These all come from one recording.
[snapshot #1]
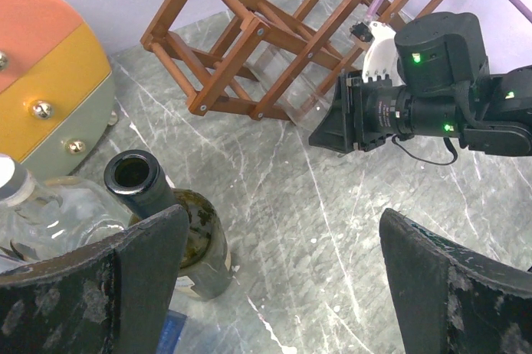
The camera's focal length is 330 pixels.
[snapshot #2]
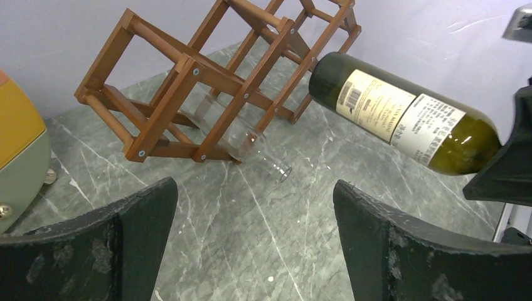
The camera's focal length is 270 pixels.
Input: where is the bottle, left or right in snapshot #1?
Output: left
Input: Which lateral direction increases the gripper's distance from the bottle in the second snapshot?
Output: left
